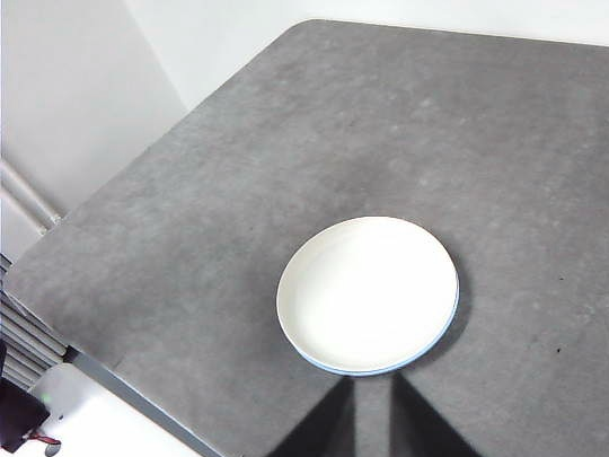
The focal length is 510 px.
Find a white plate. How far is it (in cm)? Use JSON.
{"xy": [367, 298], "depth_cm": 57.6}
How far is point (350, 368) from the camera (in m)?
0.514
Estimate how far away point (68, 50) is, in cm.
124.4
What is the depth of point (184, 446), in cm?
53.1
